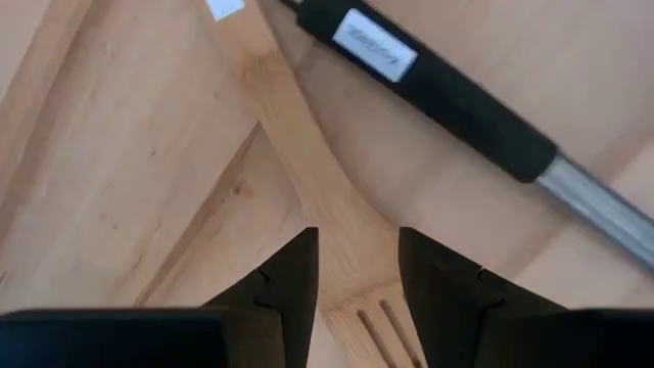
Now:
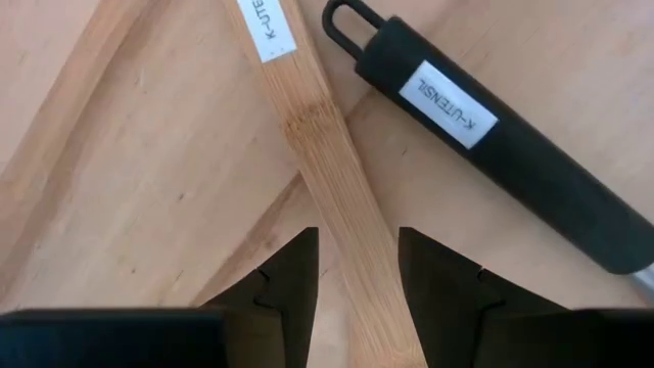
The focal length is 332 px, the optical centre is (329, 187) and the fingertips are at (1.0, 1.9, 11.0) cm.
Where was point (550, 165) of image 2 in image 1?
[463, 90]
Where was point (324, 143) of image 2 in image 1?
[276, 90]
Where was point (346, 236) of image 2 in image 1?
[306, 181]
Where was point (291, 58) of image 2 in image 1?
[241, 16]
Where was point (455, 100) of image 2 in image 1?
[380, 40]
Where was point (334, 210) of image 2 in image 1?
[294, 156]
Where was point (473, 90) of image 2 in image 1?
[394, 29]
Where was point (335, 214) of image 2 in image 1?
[295, 160]
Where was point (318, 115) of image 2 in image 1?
[268, 64]
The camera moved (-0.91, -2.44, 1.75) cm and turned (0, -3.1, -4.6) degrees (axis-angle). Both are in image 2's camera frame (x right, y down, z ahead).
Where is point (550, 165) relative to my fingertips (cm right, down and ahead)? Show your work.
Match in image 1: (463, 90)
Lens distortion: small
Without the rotation = (463, 90) rotated by (0, 3.1, 4.6) degrees = (492, 100)
Shift in y = 100 - 165 = -65 px
Pixels from centre = 100 - 187 = -87 px
Depth = (focal length * move down - pixels from centre * move ahead) / shift = (332 * (-2.44) - (-87) * 1.75) / (-65) = (-810.08 - (-152.25)) / (-65) = -657.83 / (-65) = 10.1 cm
Right of the camera = (x - centre x) * depth / focal length = (550 - 329) * 10.1 / 332 = 6.7 cm
Down from the camera = (y - centre y) * depth / focal length = (165 - 187) * 10.1 / 332 = -0.7 cm
From the fingertips = (right, down, depth) - fingertips = (6.7, -0.7, 10.1) - (1.0, 1.9, 11.0) = (5.7, -2.6, -0.9) cm
Between the fingers? no
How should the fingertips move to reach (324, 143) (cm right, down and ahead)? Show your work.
Match in image 1: (276, 90)
Lens distortion: small
Without the rotation = (276, 90) rotated by (0, 3.1, 4.6) degrees = (302, 87)
Shift in y = 87 - 143 = -56 px
Pixels from centre = 87 - 187 = -100 px
Depth = (focal length * move down - pixels from centre * move ahead) / shift = (332 * (-2.44) - (-100) * 1.75) / (-56) = (-810.08 - (-175)) / (-56) = -635.08 / (-56) = 11.3 cm
Right of the camera = (x - centre x) * depth / focal length = (324 - 329) * 11.3 / 332 = -0.2 cm
Down from the camera = (y - centre y) * depth / focal length = (143 - 187) * 11.3 / 332 = -1.5 cm
From the fingertips = (right, down, depth) - fingertips = (-0.2, -1.5, 11.3) - (1.0, 1.9, 11.0) = (-1.2, -3.4, 0.3) cm
Between the fingers? no
